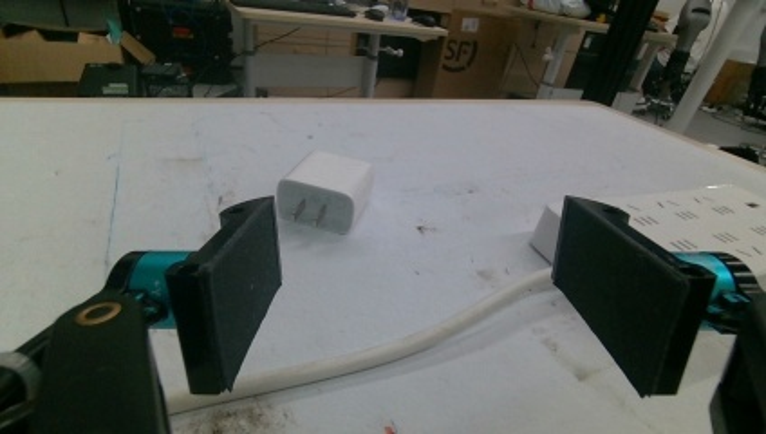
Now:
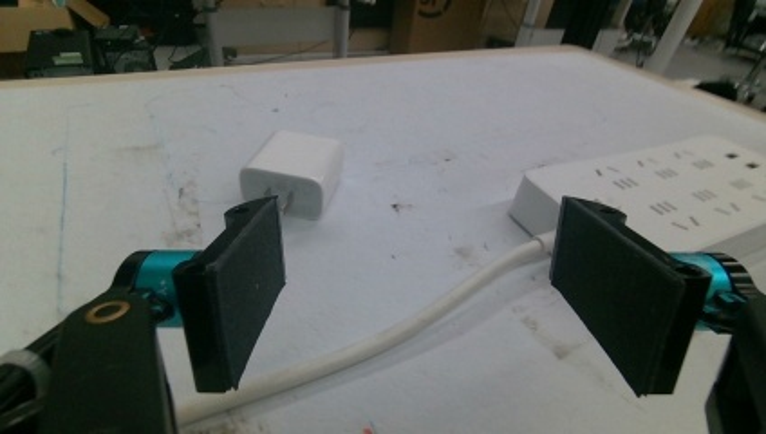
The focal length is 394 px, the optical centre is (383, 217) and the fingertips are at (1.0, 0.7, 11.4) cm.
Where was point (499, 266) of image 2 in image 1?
[518, 288]
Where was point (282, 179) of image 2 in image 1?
[317, 192]
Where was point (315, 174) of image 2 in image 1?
[348, 189]
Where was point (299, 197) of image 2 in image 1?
[331, 210]
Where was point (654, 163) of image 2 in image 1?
[674, 205]
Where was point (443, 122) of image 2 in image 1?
[467, 158]
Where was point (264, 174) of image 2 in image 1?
[301, 186]
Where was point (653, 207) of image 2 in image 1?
[673, 243]
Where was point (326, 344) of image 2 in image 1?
[349, 344]
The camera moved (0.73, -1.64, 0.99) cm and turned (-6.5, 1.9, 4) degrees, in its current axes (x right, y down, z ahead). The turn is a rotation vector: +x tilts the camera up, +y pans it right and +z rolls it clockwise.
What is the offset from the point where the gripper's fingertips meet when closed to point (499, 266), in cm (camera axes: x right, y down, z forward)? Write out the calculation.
Match in image 1: (518, 288)
Lens distortion: small
With the camera's turn undone = (518, 288) rotated by (6.5, -1.9, -4) degrees = (505, 233)
Parallax in y = 233 - 266 = -33 px
Pixels from centre = 233 - 217 = 16 px
Depth = (focal length * move down - pixels from centre * move ahead) / parallax = (394 * (-1.64) - 16 * 0.99) / (-33) = (-646.16 - 15.84) / (-33) = -662 / (-33) = 20.1 cm
Right of the camera = (x - centre x) * depth / focal length = (499 - 383) * 20.1 / 394 = 5.9 cm
Down from the camera = (y - centre y) * depth / focal length = (266 - 217) * 20.1 / 394 = 2.5 cm
Offset = (right, down, depth) - fingertips = (5.9, 2.5, 20.1) - (1.0, 0.7, 11.4) = (4.9, 1.8, 8.7) cm
Between the fingers? no
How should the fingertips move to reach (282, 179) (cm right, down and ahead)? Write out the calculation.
Match in image 1: (317, 192)
Lens distortion: small
With the camera's turn undone = (317, 192) rotated by (6.5, -1.9, -4) degrees = (299, 152)
Parallax in y = 152 - 179 = -27 px
Pixels from centre = 152 - 217 = -65 px
Depth = (focal length * move down - pixels from centre * move ahead) / parallax = (394 * (-1.64) - (-65) * 0.99) / (-27) = (-646.16 - (-64.35)) / (-27) = -581.81 / (-27) = 21.5 cm
Right of the camera = (x - centre x) * depth / focal length = (282 - 383) * 21.5 / 394 = -5.5 cm
Down from the camera = (y - centre y) * depth / focal length = (179 - 217) * 21.5 / 394 = -2.1 cm
Offset = (right, down, depth) - fingertips = (-5.5, -2.1, 21.5) - (1.0, 0.7, 11.4) = (-6.5, -2.8, 10.1) cm
Between the fingers? no
